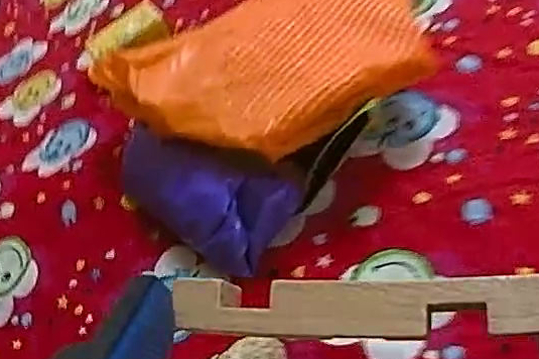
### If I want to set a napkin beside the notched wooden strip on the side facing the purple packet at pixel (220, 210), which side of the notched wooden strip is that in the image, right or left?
left

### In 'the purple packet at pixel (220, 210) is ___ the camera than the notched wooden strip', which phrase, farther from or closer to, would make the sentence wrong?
closer to

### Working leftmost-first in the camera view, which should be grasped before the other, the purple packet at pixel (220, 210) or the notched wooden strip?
the purple packet

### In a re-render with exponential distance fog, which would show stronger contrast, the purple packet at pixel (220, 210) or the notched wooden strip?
the notched wooden strip

